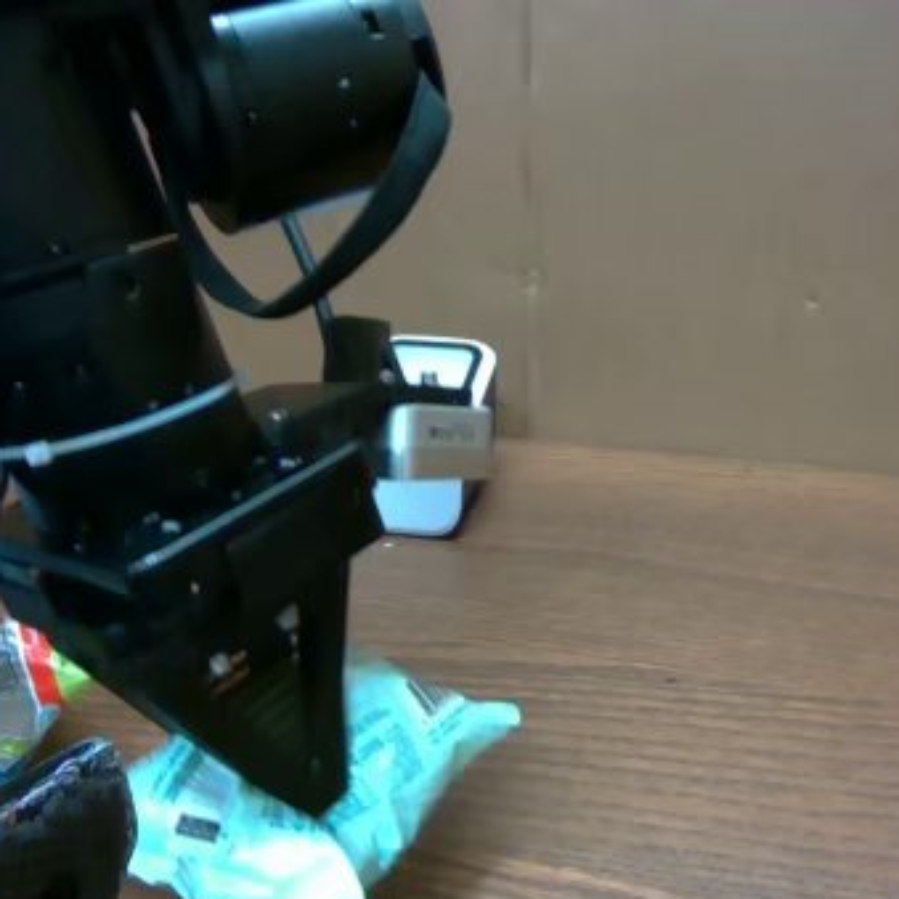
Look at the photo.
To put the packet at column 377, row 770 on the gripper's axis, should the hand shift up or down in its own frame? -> To aim directly at the packet at column 377, row 770, the end effector must shift, in its own frame, down.
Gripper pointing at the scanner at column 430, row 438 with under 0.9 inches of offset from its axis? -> No.
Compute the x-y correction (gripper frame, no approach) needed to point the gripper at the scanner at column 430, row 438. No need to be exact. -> Aligning the claw with the scanner at column 430, row 438 in the gripper's own frame takes 1 inch to the left and 1 inch down.
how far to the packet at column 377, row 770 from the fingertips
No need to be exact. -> The fingertips are 7 inches from the packet at column 377, row 770.
